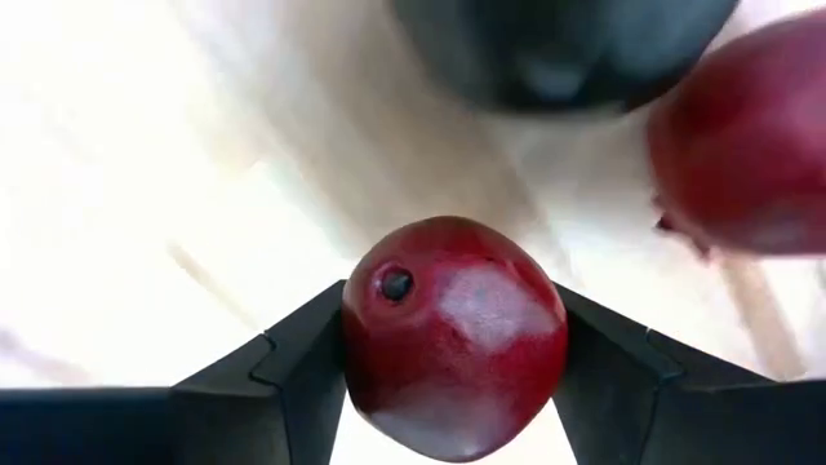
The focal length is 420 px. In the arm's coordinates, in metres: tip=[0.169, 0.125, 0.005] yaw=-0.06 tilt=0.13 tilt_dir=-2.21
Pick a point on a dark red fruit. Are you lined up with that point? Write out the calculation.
Dark red fruit: pixel (451, 337)
Spot straight below the gripper: (450, 300)
Error right in the image ≈ -0.001 m
Error up in the image ≈ 0.016 m, after correcting for the viewing angle (in raw pixels, the point is below the landing spot)
Image right, in the arm's axes = (cos(yaw), sin(yaw)) = (cos(-0.06), sin(-0.06)) = (0.998, -0.060)
Image up, in the arm's axes = (-sin(yaw), cos(yaw)) = (0.060, 0.998)
Move = error right × image right + error up × image up = -0.001 × (0.998, -0.060) + 0.016 × (0.060, 0.998) = (0.000, 0.016) m
Target = tip + move = (0.169, 0.125) + (0.000, 0.016) = (0.169, 0.141) m
Length of the move = √(0.000² + 0.016²) = 0.016 m
Lined up (within 0.02 m)? 0.016 < 0.02, so yes
